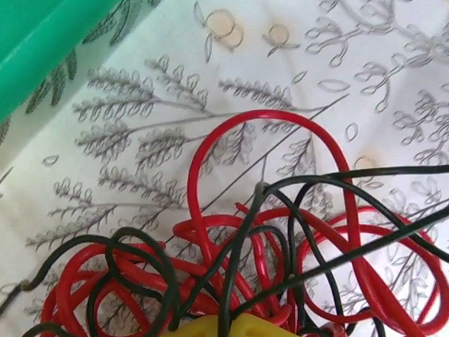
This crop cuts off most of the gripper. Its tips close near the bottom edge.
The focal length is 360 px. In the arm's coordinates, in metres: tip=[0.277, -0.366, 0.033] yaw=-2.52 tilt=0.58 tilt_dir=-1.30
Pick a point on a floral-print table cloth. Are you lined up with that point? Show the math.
Floral-print table cloth: pixel (396, 64)
Going straight down, the gripper lands at: (211, 319)
Gap right in the image ~ 0.071 m
Gap up in the image ~ 0.087 m
Image right, in the arm's axes = (cos(yaw), sin(yaw)) = (cos(-2.52), sin(-2.52)) = (-0.813, -0.582)
Image up, in the arm's axes = (-sin(yaw), cos(yaw)) = (0.582, -0.813)
Move = gap right * image right + gap up * image up = 0.071 * (-0.813, -0.582) + 0.087 * (0.582, -0.813) = (-0.007, -0.112) m
New position = tip + move = (0.277, -0.366) + (-0.007, -0.112) = (0.270, -0.478) m
Length of the move = sqrt((-0.007)**2 + (-0.112)**2) = 0.112 m
Lined up (within 0.02 m)? 0.112 >= 0.02, so no
